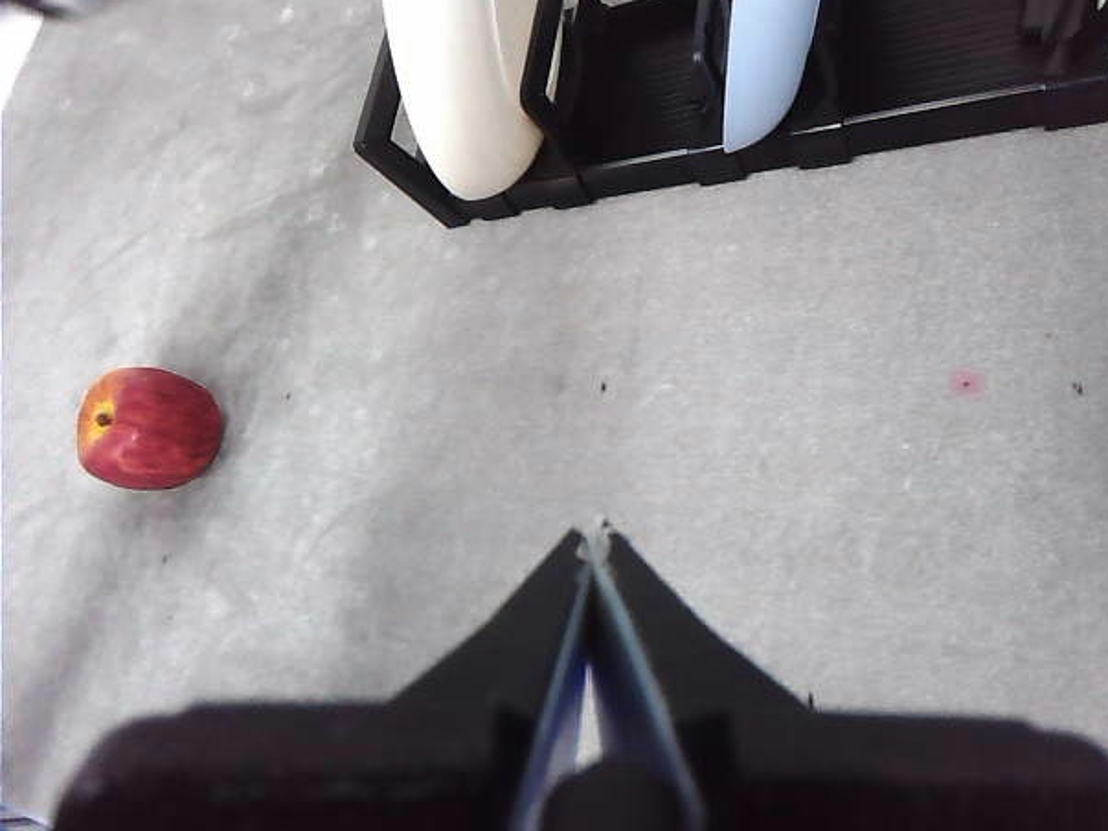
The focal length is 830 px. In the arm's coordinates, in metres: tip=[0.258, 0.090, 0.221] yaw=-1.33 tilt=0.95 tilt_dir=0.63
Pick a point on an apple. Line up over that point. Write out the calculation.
Apple: pixel (149, 421)
Where the gripper would land: (863, 702)
Offset right in the picture ≈ -0.359 m
Offset up in the picture ≈ 0.157 m
Picture right, in the arm's axes = (cos(yaw), sin(yaw)) = (cos(-1.33), sin(-1.33)) = (0.238, -0.971)
Picture up, in the arm's axes = (-sin(yaw), cos(yaw)) = (0.971, 0.238)
Move = offset right × picture right + offset up × picture up = -0.359 × (0.238, -0.971) + 0.157 × (0.971, 0.238) = (0.067, 0.386) m
New position = tip + move = (0.258, 0.090) + (0.067, 0.386) = (0.325, 0.476) m
Distance to move = √(0.067² + 0.386²) = 0.392 m
Lined up before the move (within 0.02 m)? 0.392 ≥ 0.02, so no
